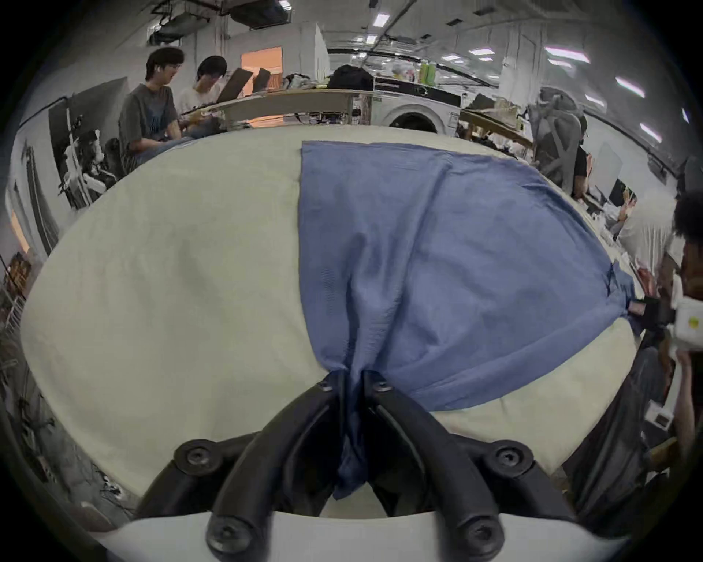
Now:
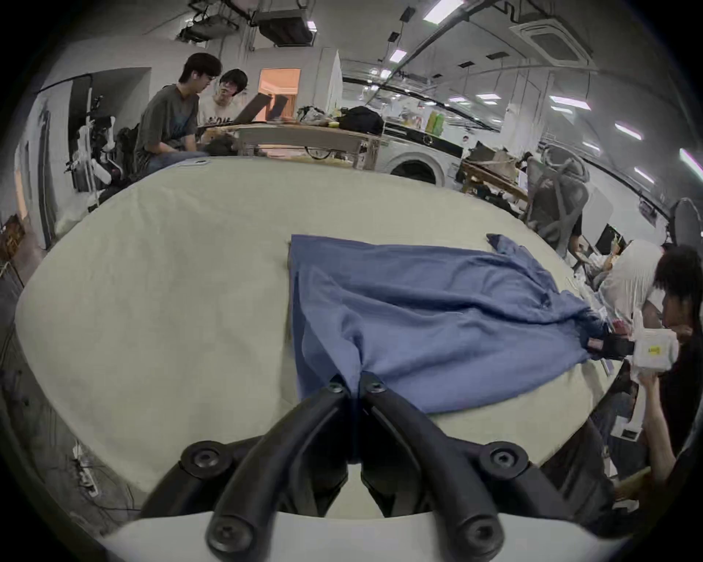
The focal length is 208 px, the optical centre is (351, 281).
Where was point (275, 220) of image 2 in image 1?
[258, 165]
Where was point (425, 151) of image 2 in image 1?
[421, 103]
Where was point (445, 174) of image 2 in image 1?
[445, 124]
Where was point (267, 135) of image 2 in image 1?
[254, 108]
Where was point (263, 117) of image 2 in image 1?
[247, 93]
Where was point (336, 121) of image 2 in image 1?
[324, 84]
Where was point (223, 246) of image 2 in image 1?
[201, 196]
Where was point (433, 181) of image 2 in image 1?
[434, 131]
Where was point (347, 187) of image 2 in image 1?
[339, 135]
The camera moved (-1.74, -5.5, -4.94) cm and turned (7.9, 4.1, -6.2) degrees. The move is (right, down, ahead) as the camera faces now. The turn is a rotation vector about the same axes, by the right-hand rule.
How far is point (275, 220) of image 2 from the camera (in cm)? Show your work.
Match in image 1: (258, 165)
Lens distortion: too large to triangulate
Depth by eye ≈ 34.9 cm
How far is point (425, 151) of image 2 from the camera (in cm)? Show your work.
Match in image 1: (421, 103)
Lens distortion: too large to triangulate
Depth by eye ≈ 113.5 cm
